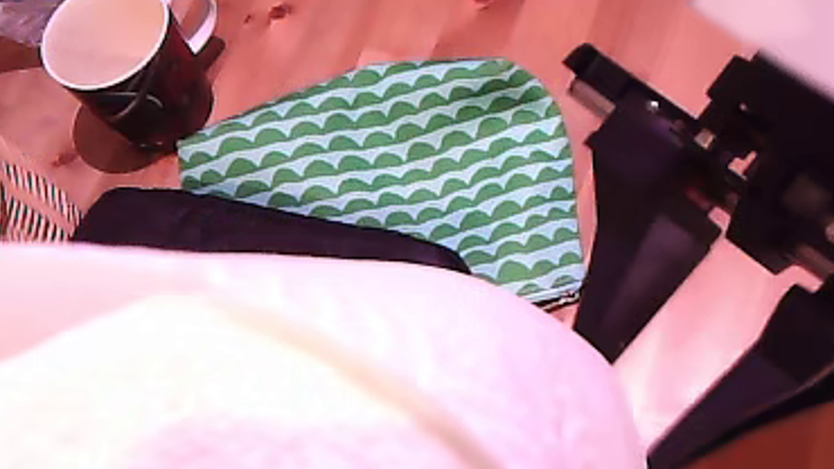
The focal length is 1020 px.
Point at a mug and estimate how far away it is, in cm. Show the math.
Position in the image: (118, 50)
Edges: (43, 63), (199, 63)
Span in the image = 199 - 43 = 156 px
Real span ≈ 9.1 cm
Depth = focal length * real span / span in the image = 1020 * 9.1 / 156 = 59.5 cm
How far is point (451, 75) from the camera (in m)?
0.57
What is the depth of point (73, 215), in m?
0.61
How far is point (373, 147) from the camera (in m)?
0.59
